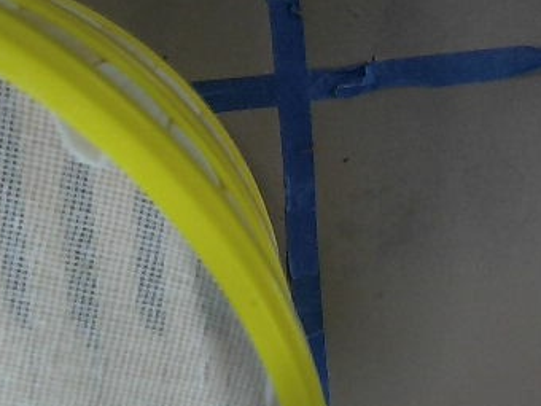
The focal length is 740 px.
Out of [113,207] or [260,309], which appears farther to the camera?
[113,207]

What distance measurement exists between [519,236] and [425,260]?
0.106 ft

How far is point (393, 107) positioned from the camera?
0.767 feet

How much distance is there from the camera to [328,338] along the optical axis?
251 mm

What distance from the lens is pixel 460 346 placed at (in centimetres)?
25.6

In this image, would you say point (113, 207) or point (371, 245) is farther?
point (371, 245)

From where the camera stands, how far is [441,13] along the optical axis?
228 mm

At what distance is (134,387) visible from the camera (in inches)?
6.13

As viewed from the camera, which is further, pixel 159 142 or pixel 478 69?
pixel 478 69

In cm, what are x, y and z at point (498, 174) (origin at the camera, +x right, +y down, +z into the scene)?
(7.4, -0.9, 24.2)

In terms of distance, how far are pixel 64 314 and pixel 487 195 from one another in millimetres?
148

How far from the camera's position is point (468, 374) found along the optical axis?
0.851ft

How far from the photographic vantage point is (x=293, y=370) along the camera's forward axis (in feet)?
0.39

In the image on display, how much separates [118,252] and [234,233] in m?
0.04

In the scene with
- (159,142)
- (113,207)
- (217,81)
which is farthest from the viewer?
(217,81)

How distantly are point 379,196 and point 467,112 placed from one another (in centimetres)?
3.8

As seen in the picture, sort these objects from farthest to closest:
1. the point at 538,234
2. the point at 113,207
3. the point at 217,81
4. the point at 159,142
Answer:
1. the point at 538,234
2. the point at 217,81
3. the point at 113,207
4. the point at 159,142

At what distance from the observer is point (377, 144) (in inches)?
9.30

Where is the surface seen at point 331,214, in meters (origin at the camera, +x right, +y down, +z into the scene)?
(0.020, 0.004, 0.241)

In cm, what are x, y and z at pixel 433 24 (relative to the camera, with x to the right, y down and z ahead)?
(5.0, -5.4, 22.9)

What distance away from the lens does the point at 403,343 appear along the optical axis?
254 mm

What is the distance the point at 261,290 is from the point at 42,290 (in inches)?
2.24
